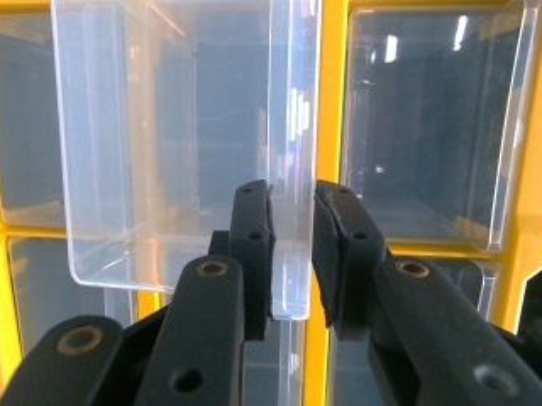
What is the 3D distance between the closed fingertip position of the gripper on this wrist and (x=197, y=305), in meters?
0.054

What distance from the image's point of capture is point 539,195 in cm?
17.4

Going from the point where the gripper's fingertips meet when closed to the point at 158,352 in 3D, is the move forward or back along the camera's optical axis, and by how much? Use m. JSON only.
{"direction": "back", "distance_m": 0.061}

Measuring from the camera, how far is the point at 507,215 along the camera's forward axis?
18.0 cm

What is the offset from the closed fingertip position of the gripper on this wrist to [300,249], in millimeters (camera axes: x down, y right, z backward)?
(8, 3, -1)

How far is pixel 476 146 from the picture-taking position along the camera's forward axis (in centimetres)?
18.7

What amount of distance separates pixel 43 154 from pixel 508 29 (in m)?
0.241

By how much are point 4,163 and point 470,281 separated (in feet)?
0.845

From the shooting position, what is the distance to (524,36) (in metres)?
0.166

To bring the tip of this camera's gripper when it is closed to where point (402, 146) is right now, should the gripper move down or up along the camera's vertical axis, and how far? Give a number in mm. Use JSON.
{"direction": "up", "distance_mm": 36}

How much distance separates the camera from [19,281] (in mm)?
215

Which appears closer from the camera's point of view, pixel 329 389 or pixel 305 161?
pixel 305 161

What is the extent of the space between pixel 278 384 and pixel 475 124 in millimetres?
174

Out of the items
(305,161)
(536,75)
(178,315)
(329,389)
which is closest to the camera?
(178,315)

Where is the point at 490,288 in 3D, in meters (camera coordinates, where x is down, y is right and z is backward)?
(0.043, 0.110, -0.186)

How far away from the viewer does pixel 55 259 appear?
0.685ft

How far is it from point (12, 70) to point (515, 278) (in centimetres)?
27.6

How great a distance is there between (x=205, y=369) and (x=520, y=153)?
18.3cm

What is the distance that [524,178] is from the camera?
17.4 cm

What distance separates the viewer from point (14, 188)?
0.202m

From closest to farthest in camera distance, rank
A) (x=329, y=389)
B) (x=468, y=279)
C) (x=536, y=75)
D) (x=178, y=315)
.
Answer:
(x=178, y=315) < (x=536, y=75) < (x=468, y=279) < (x=329, y=389)

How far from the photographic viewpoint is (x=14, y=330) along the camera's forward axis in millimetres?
219

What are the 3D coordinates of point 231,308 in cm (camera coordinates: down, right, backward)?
(1.8, -0.7, -6.2)

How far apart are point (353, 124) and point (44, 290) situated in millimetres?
202

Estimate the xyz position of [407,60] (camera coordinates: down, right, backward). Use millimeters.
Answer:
(-72, 68, -186)

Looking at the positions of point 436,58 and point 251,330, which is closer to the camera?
point 251,330

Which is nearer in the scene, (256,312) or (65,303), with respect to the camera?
(256,312)
